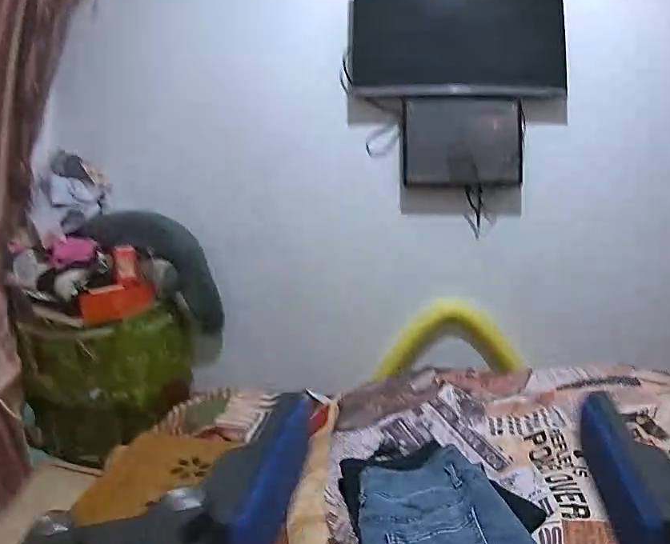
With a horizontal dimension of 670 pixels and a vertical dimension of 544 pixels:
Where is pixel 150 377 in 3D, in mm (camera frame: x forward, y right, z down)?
(1560, -634, 344)

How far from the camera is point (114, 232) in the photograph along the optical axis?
1.63 m

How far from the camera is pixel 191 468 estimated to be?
0.87 metres

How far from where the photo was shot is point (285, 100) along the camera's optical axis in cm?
170.1

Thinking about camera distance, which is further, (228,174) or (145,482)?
(228,174)

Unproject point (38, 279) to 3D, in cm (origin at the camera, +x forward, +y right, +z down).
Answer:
(147.8, -104.0, 2.3)

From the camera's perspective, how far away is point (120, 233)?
1.63m

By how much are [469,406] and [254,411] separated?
1.736ft

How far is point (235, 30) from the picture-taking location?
5.540 ft

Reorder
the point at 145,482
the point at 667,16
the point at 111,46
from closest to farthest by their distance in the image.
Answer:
the point at 145,482 < the point at 667,16 < the point at 111,46

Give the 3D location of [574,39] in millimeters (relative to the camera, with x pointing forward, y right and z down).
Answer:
(1471, 816, -850)

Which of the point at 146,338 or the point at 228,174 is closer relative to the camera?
the point at 146,338

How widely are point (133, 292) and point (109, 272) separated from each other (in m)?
0.11

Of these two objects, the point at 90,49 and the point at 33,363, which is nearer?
the point at 33,363

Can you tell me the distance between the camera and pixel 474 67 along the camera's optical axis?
149.4cm

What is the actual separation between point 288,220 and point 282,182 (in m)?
0.14

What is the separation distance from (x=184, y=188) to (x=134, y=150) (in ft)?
0.95

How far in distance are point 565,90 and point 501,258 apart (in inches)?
25.23

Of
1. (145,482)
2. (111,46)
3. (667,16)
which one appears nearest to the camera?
(145,482)

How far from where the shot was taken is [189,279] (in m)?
1.73

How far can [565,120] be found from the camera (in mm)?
1532

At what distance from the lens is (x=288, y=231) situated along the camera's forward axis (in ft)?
5.84

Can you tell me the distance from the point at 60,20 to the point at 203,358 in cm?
158.4
